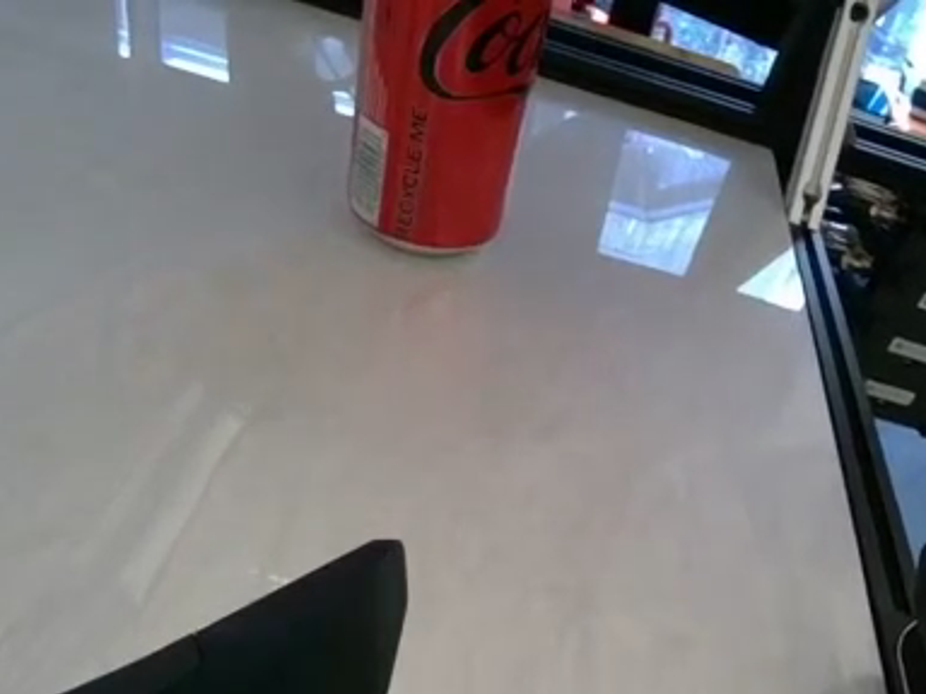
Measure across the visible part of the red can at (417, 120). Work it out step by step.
True span ≈ 6.2 cm
Edge pixels: (354, 115), (520, 129)
Span in the image = √((520 - 354)² + (129 - 115)²) = 167 px
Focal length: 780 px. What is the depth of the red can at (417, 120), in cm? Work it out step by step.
Depth = focal length · true span / span in the image = 780 · 6.2 / 167 = 29.0 cm
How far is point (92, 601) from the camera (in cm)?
18.5
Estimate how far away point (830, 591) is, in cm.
25.1
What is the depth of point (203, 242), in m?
0.293
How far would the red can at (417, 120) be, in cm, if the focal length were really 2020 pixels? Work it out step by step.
Depth = focal length · true span / span in the image = 2020 · 6.2 / 167 = 75.0 cm
